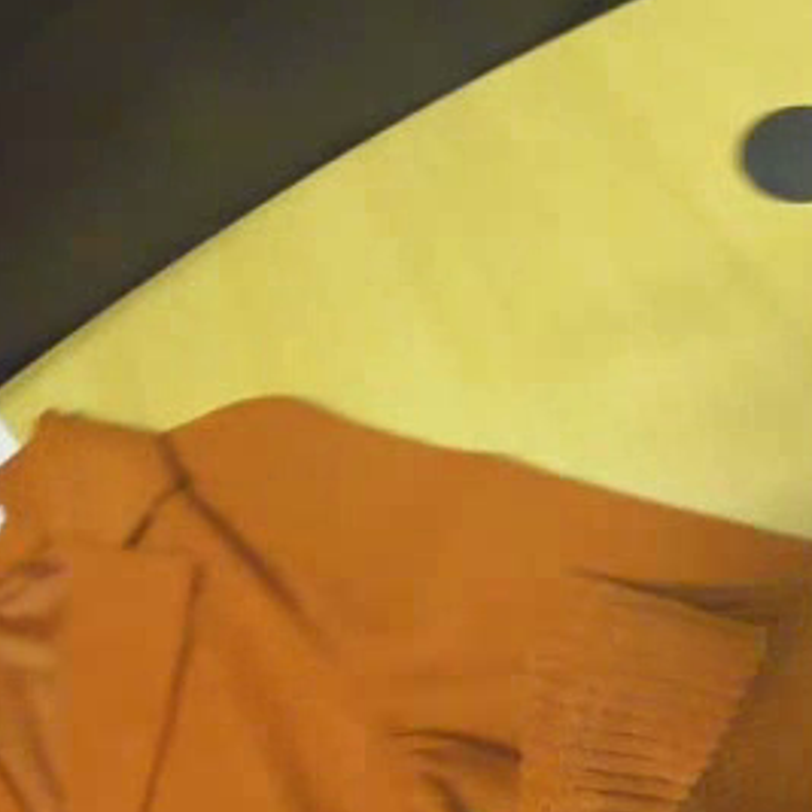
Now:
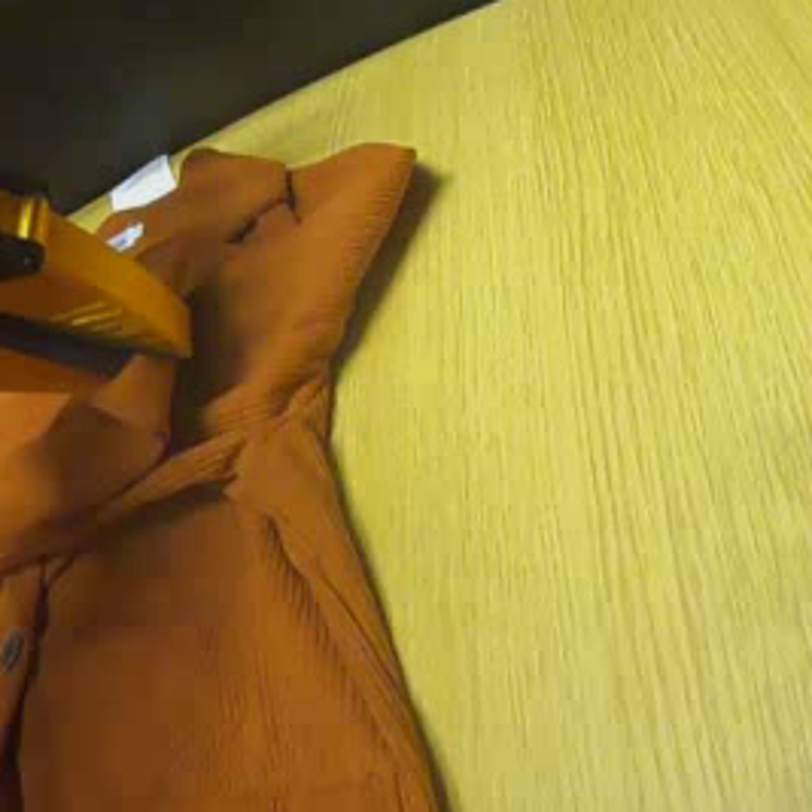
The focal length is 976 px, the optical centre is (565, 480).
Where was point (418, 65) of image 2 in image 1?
[260, 265]
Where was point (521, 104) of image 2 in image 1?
[417, 328]
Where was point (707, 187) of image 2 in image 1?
[696, 449]
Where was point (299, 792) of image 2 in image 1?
out of view
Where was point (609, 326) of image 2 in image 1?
hidden
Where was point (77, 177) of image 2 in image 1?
out of view
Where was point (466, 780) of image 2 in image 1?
out of view
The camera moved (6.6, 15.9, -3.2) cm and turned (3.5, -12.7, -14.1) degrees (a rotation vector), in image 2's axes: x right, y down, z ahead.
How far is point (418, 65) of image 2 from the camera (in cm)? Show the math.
Match in image 1: (260, 265)
Lens distortion: too large to triangulate
Depth by eye ≈ 51.1 cm
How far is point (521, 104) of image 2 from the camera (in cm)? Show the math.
Match in image 1: (417, 328)
Lens distortion: too large to triangulate
Depth by eye ≈ 44.5 cm
